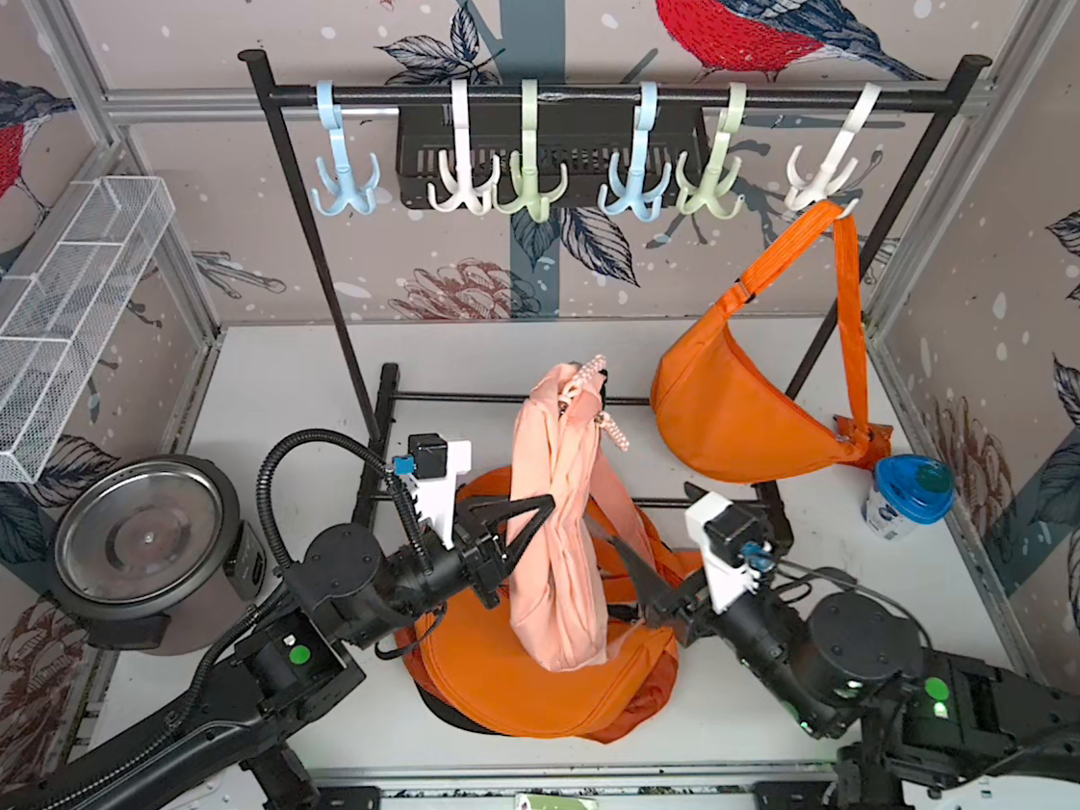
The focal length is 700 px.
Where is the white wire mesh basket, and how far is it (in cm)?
(64, 304), 82.6 cm
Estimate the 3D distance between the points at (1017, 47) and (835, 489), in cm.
61.6
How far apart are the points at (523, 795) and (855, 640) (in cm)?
47.8
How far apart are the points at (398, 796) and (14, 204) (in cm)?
80.6
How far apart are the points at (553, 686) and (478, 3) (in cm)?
81.9
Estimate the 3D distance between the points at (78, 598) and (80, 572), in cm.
3.0
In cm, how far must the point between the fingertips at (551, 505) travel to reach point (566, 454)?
4.9
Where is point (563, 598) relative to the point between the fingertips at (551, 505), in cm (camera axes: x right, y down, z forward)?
1.0, 8.1, -1.2
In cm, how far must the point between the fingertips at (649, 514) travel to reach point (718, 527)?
13.2
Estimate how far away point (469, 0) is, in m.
0.883
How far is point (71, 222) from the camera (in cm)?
85.3
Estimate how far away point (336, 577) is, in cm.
50.3
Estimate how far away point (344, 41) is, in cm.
91.6
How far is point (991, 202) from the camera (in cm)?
100.9
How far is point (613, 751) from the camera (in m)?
0.778
